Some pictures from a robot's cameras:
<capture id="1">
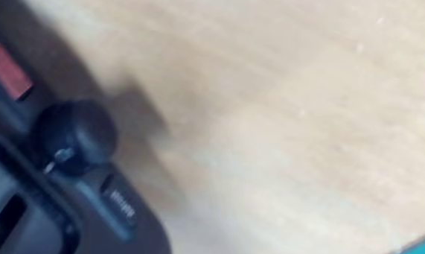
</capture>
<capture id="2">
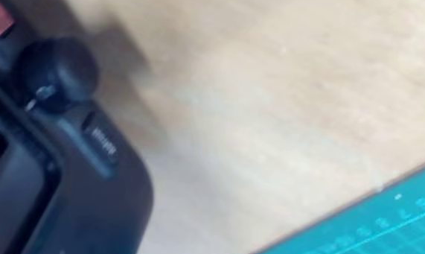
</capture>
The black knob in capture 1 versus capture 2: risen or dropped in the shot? Dropped
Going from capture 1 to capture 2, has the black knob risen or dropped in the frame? Risen
